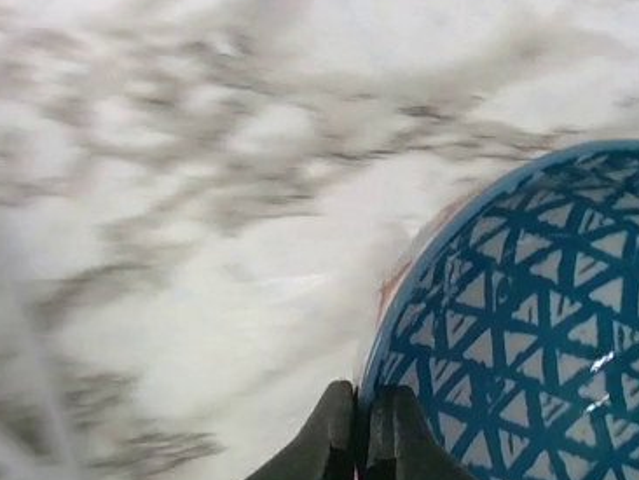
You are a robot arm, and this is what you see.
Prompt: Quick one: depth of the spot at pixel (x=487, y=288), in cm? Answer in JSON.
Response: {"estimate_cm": 17.5}

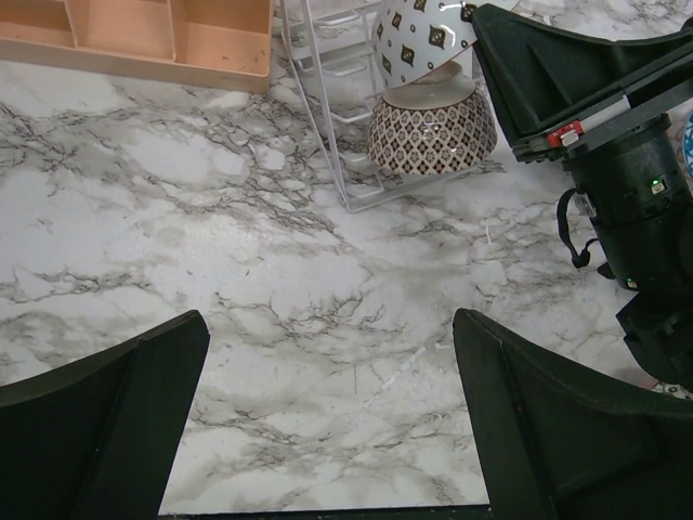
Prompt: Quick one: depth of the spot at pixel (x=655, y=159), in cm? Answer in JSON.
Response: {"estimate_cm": 24.5}

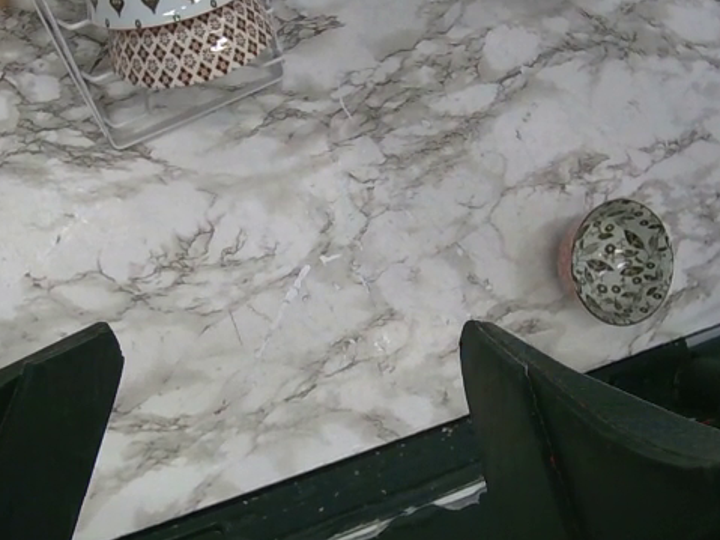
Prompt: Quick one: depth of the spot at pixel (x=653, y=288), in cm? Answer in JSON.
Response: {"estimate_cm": 58.5}

